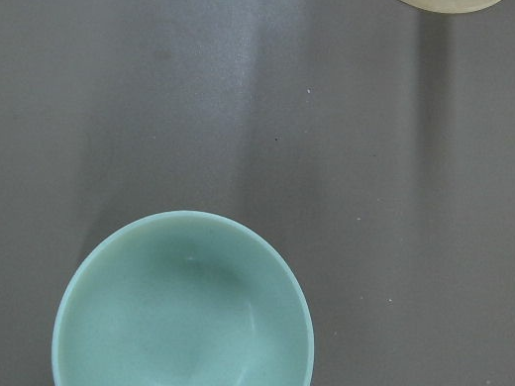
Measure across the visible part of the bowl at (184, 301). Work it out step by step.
Real size ≈ 12.7 cm
Opposite edges: (62, 298), (304, 298)
Size in pixels = 304 - 62 = 242 px
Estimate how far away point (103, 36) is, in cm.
33.7
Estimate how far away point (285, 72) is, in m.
0.336
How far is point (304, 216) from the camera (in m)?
0.311
